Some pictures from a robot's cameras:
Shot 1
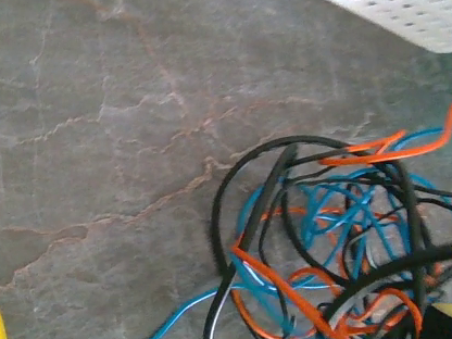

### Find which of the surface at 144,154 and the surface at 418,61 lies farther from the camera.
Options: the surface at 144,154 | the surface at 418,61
the surface at 418,61

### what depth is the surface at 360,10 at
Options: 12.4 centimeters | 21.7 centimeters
21.7 centimeters

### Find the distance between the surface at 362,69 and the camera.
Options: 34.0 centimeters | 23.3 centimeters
23.3 centimeters

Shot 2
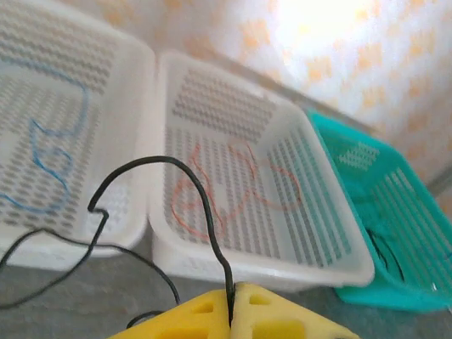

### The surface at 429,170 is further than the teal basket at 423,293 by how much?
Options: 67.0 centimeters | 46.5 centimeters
46.5 centimeters

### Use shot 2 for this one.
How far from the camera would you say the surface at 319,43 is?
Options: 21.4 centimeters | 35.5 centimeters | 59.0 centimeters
59.0 centimeters

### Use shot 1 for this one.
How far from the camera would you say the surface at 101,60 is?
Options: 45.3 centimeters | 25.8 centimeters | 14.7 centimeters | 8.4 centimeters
14.7 centimeters

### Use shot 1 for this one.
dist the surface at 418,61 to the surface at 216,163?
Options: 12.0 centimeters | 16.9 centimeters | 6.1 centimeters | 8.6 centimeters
16.9 centimeters

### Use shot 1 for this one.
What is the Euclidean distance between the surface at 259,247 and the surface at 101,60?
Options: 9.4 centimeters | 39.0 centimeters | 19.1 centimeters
9.4 centimeters

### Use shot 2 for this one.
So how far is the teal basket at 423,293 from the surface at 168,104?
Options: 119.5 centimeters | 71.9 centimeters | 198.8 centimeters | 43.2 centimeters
43.2 centimeters

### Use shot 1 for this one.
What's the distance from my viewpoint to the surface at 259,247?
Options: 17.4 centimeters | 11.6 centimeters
17.4 centimeters

